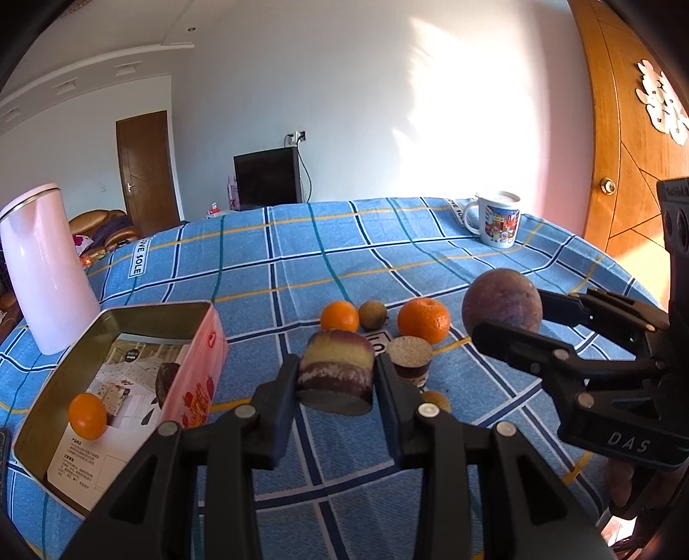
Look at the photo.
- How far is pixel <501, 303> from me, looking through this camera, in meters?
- 0.112 m
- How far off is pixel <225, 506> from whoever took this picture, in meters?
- 0.041 m
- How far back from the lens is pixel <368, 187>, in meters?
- 1.404 m
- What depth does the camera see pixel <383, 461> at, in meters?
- 0.131 m
